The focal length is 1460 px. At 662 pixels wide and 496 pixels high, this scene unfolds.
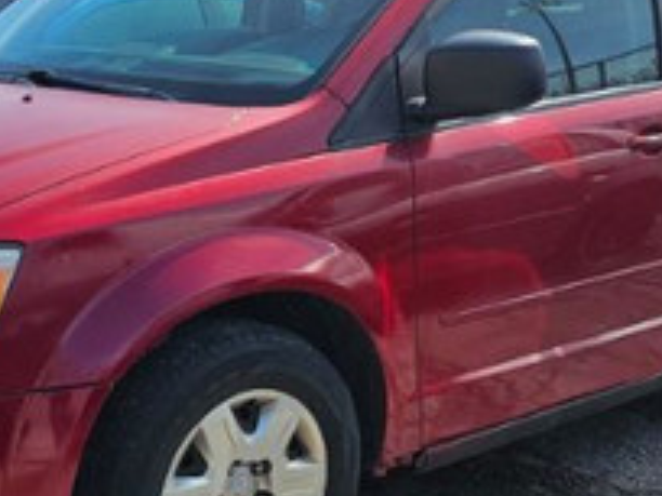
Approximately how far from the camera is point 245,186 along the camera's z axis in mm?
3111

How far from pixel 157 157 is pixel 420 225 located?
2.24 ft

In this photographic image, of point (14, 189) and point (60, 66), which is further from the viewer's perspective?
point (60, 66)

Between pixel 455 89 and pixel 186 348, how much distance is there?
88 centimetres

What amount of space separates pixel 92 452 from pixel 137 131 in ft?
2.36

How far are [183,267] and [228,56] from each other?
824 millimetres

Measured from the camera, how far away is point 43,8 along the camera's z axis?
13.9 ft

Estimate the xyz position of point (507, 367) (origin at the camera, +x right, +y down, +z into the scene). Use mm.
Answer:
(446, 303, 3669)

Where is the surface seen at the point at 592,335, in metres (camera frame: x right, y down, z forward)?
(0.70, 0.23, 3.89)

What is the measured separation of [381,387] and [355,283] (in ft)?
0.96

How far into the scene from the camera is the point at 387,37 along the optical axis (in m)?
3.44

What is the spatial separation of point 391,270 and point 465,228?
0.25 metres

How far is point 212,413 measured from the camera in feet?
9.91

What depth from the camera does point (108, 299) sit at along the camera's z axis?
2.87 meters

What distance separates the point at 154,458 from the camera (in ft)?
9.57

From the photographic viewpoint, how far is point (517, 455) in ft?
14.6

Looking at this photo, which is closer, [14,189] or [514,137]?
[14,189]

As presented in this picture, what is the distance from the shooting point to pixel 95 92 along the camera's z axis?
3.55m

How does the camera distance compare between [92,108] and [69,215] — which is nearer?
[69,215]

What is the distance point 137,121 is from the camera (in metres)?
3.25

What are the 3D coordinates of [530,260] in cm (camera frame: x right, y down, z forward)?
(50, 3, 365)
